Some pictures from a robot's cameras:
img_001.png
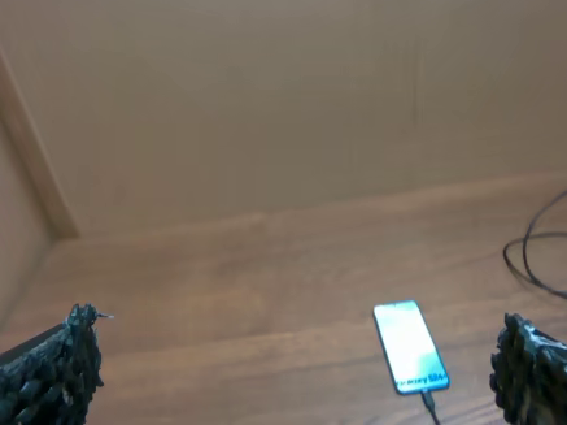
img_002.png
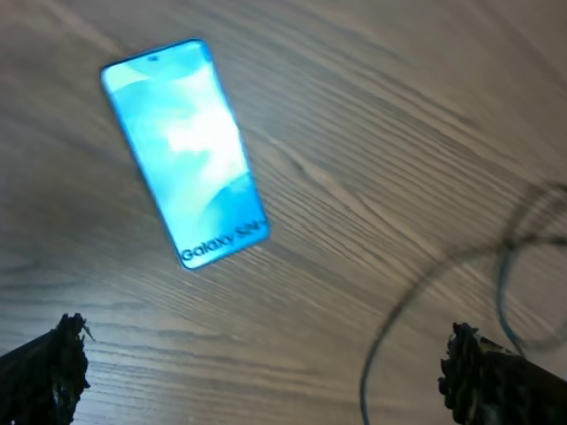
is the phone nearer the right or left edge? left
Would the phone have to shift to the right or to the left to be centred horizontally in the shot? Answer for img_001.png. left
